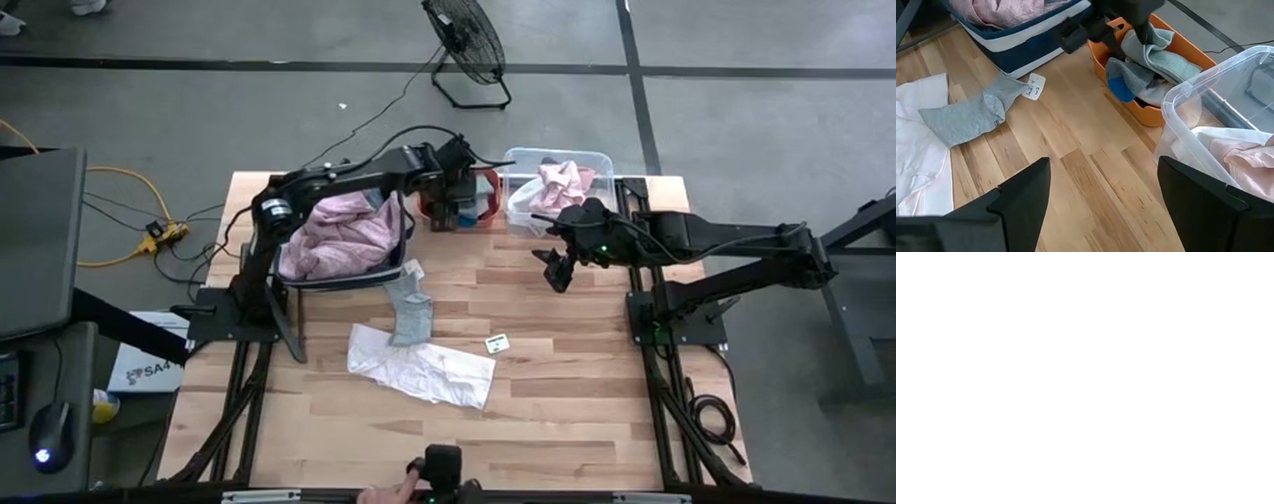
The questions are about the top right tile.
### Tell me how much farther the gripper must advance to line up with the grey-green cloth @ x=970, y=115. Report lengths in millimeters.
281

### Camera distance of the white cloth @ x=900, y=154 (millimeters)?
375

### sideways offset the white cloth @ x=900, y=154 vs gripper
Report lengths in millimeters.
left: 323

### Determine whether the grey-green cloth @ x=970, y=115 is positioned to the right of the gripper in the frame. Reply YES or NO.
NO.

